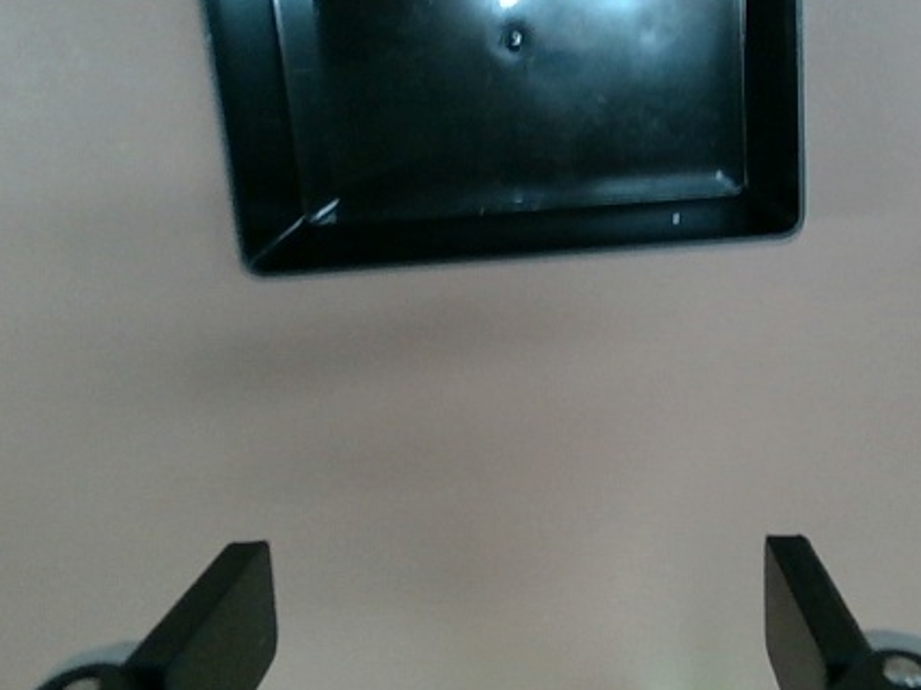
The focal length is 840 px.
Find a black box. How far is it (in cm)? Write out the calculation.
Pixel: (794, 9)
Endpoints: (212, 49), (801, 11)
Size in the image = sqrt((801 - 212)**2 + (49 - 11)**2) = 590 px
Physical size ~ 33.4 cm
Distance from the camera = focal length * physical size / size in the image = 840 * 33.4 / 590 = 47.6 cm
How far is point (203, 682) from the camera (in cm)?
12.1
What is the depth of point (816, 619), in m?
0.119
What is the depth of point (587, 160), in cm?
56.2
